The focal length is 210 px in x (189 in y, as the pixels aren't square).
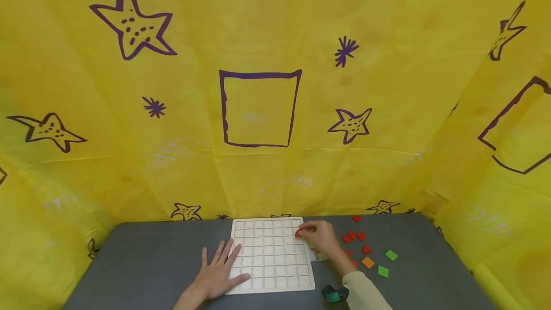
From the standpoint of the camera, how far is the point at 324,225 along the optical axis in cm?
55.6

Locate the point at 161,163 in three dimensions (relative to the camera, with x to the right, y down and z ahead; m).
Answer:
(-0.279, 0.022, 0.523)

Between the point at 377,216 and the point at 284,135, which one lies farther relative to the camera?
the point at 377,216

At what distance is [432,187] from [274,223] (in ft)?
1.631

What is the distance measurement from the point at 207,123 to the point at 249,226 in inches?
15.61

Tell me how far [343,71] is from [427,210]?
0.643 m

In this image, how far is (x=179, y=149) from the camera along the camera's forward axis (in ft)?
1.632

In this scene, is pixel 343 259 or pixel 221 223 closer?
pixel 343 259

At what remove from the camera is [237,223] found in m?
0.674

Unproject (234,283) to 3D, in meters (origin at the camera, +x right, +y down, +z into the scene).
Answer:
(-0.098, 0.342, 0.512)

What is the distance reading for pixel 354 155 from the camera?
0.547m

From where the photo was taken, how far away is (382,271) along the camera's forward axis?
0.564 m

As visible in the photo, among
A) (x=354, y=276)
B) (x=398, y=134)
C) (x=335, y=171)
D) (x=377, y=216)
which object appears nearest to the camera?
(x=354, y=276)

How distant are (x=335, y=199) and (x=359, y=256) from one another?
0.598 ft

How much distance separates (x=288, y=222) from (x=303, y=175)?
0.654 ft

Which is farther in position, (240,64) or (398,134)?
(398,134)

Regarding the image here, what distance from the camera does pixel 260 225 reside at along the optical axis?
2.201 feet

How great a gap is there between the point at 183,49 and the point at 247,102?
0.456 ft

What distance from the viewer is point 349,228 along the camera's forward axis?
0.672m

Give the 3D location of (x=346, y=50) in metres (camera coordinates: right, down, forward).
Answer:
(0.124, -0.204, 0.370)

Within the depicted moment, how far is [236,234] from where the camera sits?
63.8 cm

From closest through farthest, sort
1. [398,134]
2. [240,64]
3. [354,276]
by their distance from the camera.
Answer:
1. [240,64]
2. [354,276]
3. [398,134]

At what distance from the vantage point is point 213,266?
54.7 centimetres
